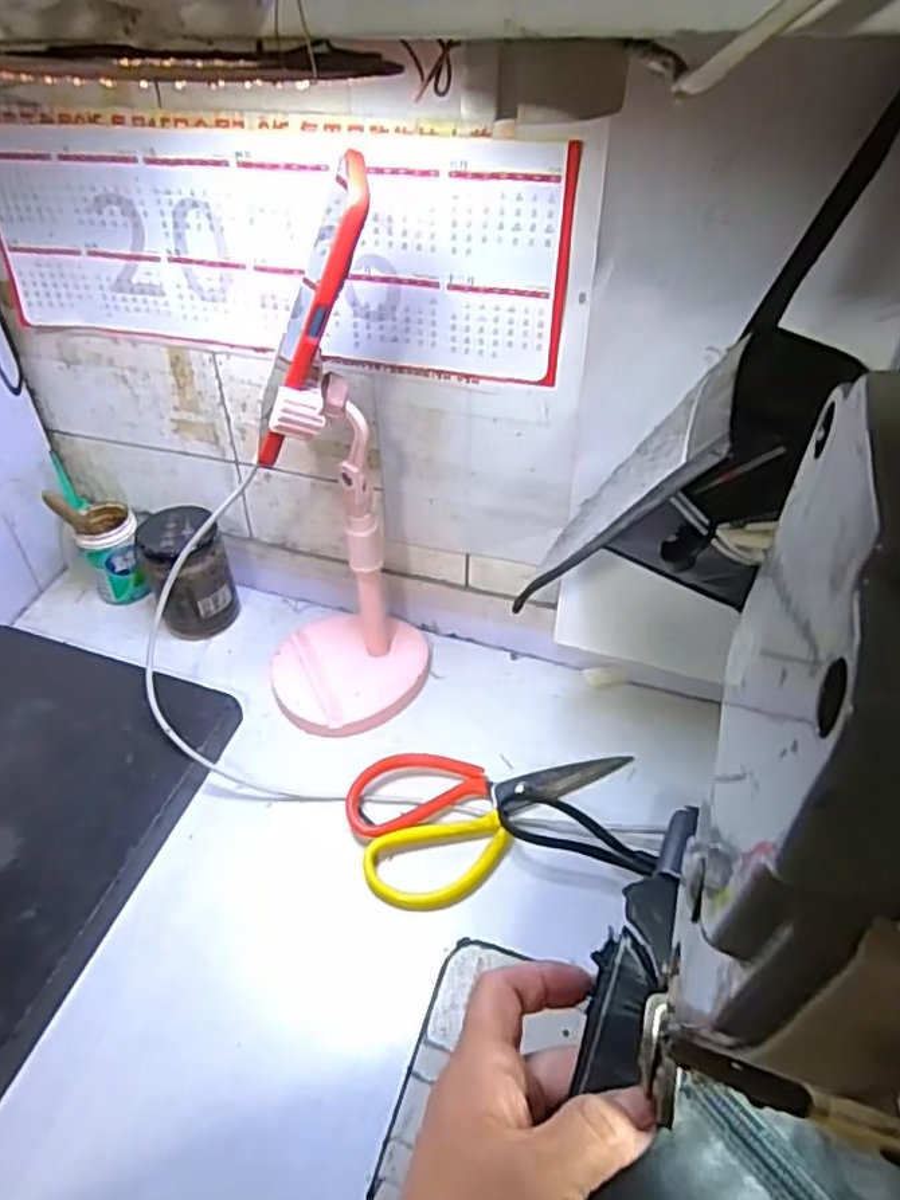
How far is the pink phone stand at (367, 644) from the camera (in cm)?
53.8
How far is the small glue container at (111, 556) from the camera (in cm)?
68.7
